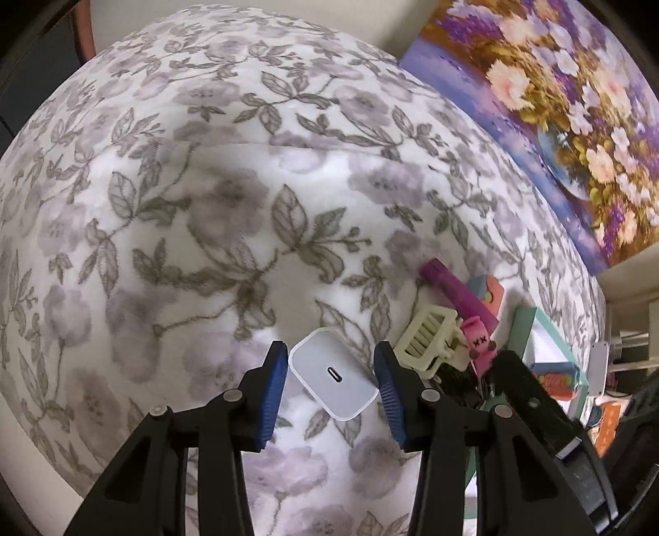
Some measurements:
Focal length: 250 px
- camera to the white charger at column 335, row 374 distance pls
Report lengths in inches. Tell me briefly.
- 4.5 in.
- From where the camera stands, is the point at column 373, row 144 or the point at column 210, row 282 closer? Tell me briefly.
- The point at column 210, row 282, I think.
- distance from camera to the point at column 129, row 391 (inches)? Tell me briefly.
- 4.8 in or so.
- I'm trying to tell which is farther from the camera, the point at column 505, row 333 or the point at column 176, row 124. Tell me briefly.
- The point at column 505, row 333, by depth.
- Could you estimate how far the point at column 132, row 334 is from the camera (inches)? Tell me briefly.
- Looks like 5.1 in.
